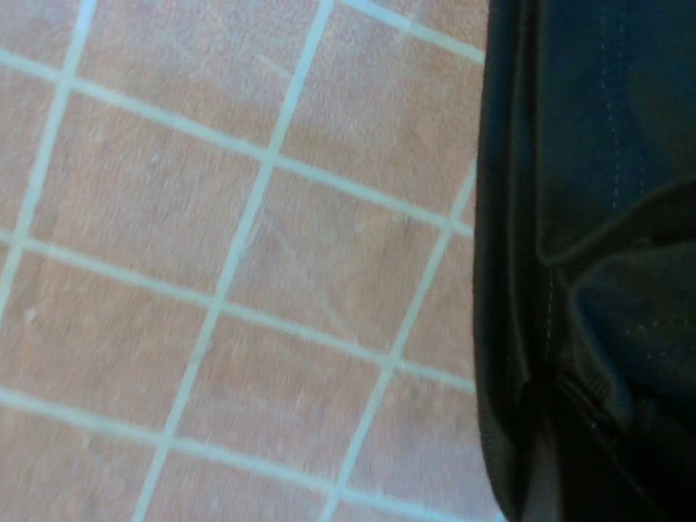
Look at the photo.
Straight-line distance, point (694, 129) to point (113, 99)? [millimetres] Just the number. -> 122
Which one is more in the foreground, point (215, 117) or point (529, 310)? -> point (529, 310)
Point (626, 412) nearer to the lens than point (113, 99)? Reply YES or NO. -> YES
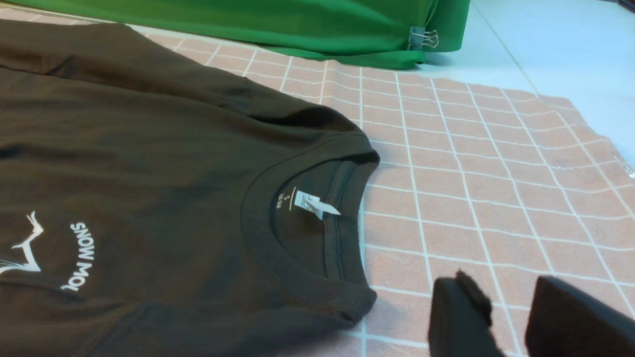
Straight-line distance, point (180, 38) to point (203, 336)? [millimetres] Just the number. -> 493
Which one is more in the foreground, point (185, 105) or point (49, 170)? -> point (49, 170)
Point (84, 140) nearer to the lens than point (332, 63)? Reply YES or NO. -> YES
